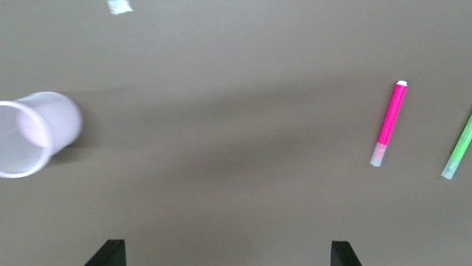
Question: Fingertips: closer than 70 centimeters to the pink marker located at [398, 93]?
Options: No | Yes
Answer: Yes

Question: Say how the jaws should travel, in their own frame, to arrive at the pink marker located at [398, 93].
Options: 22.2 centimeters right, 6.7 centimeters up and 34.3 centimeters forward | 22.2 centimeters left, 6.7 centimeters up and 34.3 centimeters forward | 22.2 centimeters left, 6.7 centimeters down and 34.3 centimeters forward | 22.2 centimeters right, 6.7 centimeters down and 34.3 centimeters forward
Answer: 22.2 centimeters right, 6.7 centimeters up and 34.3 centimeters forward

